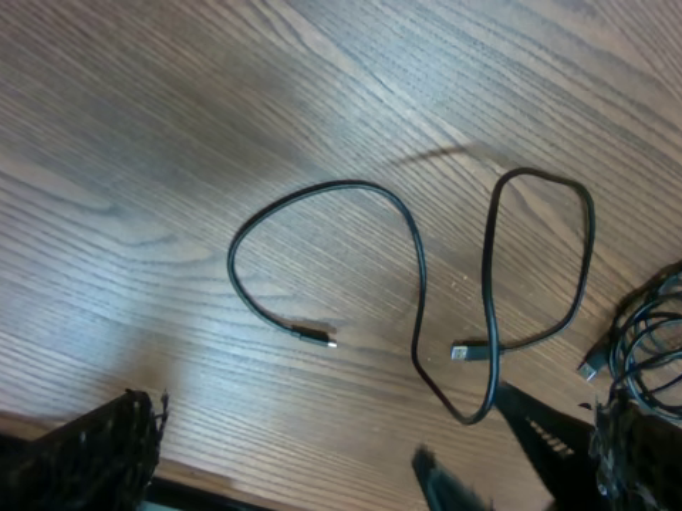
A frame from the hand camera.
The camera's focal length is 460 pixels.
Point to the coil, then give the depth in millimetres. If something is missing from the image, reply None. <674, 348>, 428 millimeters
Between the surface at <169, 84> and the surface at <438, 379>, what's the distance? 307 millimeters
